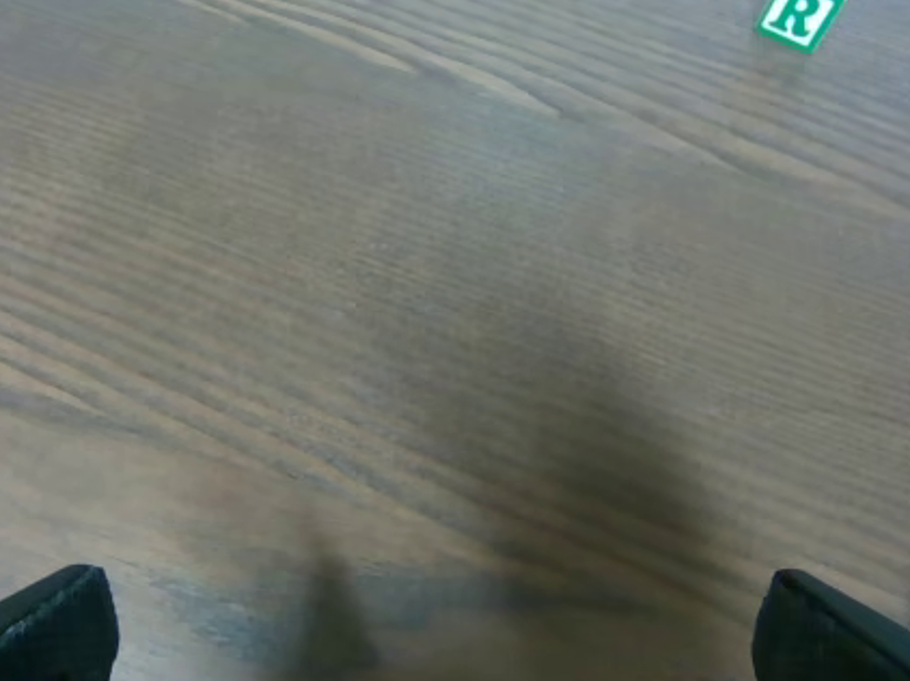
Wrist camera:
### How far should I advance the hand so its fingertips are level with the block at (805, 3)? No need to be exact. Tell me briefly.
Around 11 in to go.

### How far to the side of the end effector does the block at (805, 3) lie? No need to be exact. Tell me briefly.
From here, 7 in to the right.

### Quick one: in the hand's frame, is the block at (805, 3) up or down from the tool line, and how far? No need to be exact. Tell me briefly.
Target offset 3 in up.

